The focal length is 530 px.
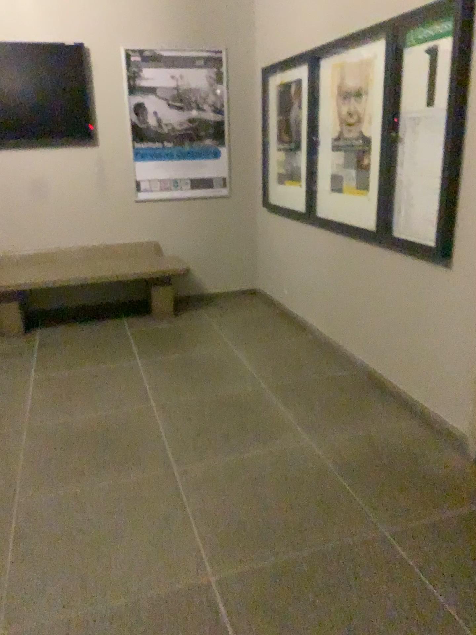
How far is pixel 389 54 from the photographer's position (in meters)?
2.79

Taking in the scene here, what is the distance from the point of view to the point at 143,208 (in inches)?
185

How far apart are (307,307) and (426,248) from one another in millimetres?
1558

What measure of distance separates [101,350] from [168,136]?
1.97m

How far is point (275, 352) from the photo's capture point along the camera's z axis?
3738 millimetres

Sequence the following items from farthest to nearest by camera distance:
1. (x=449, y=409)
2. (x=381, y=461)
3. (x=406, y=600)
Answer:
(x=449, y=409)
(x=381, y=461)
(x=406, y=600)

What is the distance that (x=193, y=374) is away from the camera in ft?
11.3

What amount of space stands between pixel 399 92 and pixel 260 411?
1.83 meters

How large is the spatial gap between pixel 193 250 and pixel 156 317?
0.81 m

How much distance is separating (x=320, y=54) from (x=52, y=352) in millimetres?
2749

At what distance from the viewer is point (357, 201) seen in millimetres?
3264

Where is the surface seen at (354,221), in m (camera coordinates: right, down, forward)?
(0.73, -0.56, 3.32)

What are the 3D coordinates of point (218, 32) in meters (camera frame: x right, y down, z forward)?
(-0.16, -2.38, 4.55)

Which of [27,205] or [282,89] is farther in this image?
[27,205]

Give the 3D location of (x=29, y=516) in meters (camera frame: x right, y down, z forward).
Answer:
(-0.84, 0.83, 2.16)

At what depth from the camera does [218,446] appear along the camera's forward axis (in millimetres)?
2639

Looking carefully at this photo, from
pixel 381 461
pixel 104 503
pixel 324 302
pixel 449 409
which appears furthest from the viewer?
pixel 324 302

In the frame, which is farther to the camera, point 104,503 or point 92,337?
point 92,337

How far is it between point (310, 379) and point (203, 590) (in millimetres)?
1710

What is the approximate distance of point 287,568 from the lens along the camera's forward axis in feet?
6.14

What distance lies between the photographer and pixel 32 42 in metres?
4.11

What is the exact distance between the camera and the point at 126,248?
15.6ft

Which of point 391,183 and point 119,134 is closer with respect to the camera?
point 391,183
